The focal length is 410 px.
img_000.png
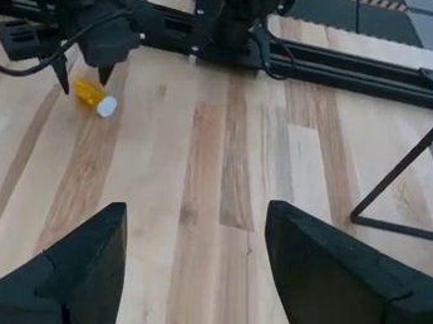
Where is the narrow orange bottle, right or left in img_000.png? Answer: left
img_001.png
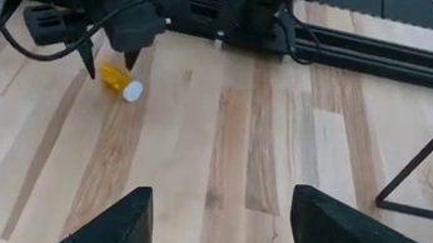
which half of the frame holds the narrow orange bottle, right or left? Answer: left
